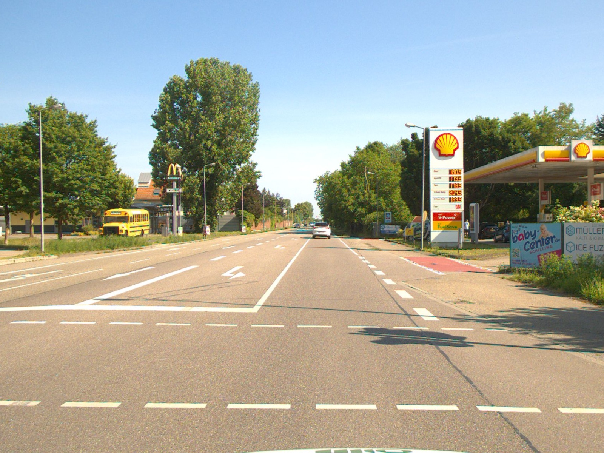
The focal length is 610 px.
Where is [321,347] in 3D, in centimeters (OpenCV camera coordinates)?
(24, 143, 760)

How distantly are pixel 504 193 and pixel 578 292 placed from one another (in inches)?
2227

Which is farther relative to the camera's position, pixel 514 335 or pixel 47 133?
pixel 47 133

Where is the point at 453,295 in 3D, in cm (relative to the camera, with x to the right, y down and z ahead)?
(330, 142, 1313)

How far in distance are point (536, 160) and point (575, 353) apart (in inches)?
1158

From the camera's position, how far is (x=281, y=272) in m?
18.7

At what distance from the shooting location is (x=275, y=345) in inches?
300

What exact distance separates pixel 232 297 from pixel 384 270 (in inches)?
329

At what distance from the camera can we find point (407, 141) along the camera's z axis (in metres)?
67.6

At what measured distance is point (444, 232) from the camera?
36864 mm

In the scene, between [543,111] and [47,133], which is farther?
[543,111]

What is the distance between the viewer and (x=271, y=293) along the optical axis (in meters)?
13.3

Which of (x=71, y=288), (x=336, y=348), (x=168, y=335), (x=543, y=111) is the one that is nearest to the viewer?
(x=336, y=348)

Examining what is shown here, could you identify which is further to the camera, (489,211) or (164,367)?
(489,211)

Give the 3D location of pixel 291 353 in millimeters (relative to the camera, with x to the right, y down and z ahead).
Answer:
(-116, 1427, 7238)

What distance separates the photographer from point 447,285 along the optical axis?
15242mm

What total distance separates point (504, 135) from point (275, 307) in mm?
57455

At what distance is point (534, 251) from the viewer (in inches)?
767

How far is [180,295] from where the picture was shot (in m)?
12.8

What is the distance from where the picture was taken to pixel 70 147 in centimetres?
4160

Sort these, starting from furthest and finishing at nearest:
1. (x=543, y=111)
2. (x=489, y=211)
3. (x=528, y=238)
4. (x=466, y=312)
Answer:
(x=489, y=211), (x=543, y=111), (x=528, y=238), (x=466, y=312)

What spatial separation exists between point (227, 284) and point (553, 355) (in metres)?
9.21

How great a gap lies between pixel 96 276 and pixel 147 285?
447 cm
